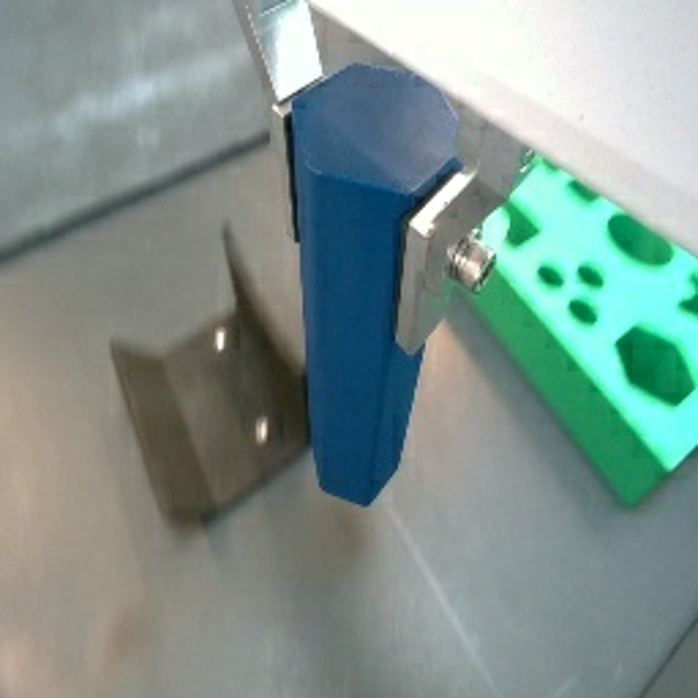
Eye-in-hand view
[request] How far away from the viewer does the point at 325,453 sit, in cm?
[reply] 19.6 centimeters
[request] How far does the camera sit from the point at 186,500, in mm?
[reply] 271 millimeters
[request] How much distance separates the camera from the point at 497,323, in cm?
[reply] 35.6 centimeters
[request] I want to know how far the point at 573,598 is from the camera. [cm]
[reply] 26.8 centimeters
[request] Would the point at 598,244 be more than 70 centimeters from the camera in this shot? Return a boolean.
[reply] false
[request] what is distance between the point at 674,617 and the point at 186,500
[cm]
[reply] 31.1 centimeters
